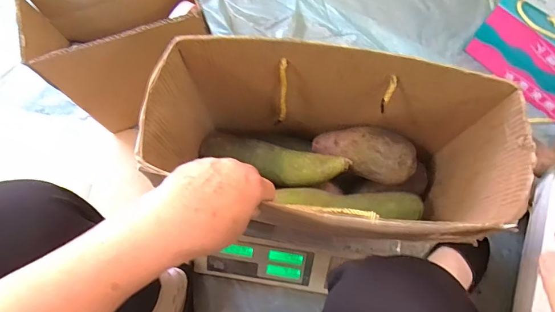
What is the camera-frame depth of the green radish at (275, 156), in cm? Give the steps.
Edge pixels: (201, 142), (344, 172)
Real span across the line of sight ≈ 20.5 cm
Apparent span = sqrt((344 - 201)^2 + (172 - 142)^2) = 146 px
Focal length ≈ 370 px
Depth = focal length * real span / apparent span = 370 * 20.5 / 146 = 52.0 cm
